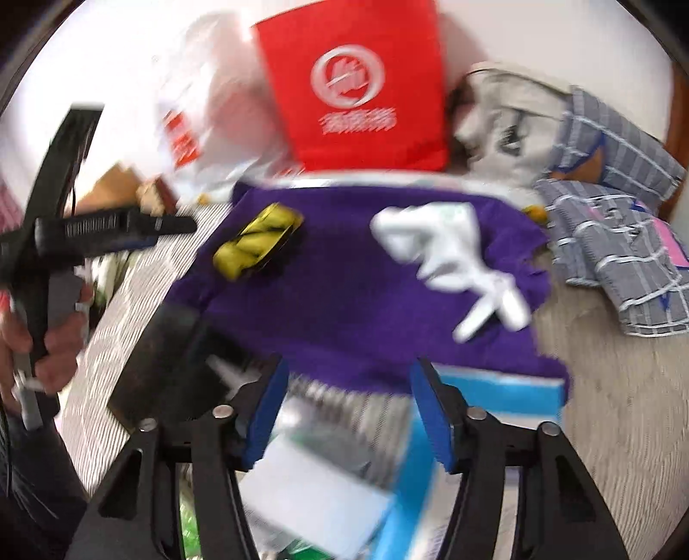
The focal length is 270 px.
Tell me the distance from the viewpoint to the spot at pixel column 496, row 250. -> The spot at pixel column 496, row 250 sits about 0.217 m away.
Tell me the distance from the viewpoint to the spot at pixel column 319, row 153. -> The spot at pixel column 319, row 153 sits about 0.357 m away.
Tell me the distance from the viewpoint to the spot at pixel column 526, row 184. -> The spot at pixel column 526, row 184 sits about 0.263 m away.
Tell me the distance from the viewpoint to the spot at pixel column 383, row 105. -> The spot at pixel column 383, row 105 sits about 0.269 m away.
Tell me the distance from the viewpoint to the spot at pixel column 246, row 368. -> The spot at pixel column 246, row 368 sits about 0.219 m away.
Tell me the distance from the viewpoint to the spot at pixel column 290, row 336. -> The spot at pixel column 290, row 336 sits about 0.226 m away.
